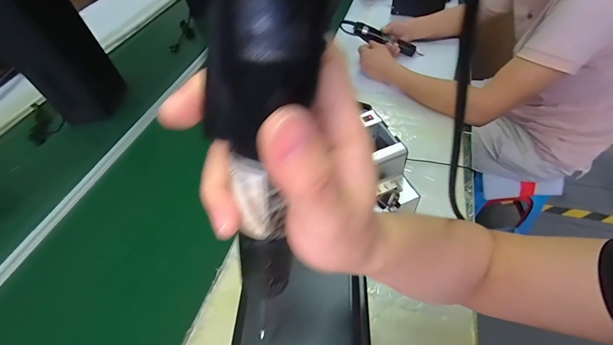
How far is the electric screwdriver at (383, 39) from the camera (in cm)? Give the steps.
Edge pixels: (342, 20), (423, 56)
Actual size parallel to the image plane ≈ 27.5 cm
Size in the image = √((423 - 342)² + (56 - 20)²) = 89 px
Focal length ≈ 310 px
Distance = focal length × actual size / size in the image = 310 × 27.5 / 89 = 95.8 cm
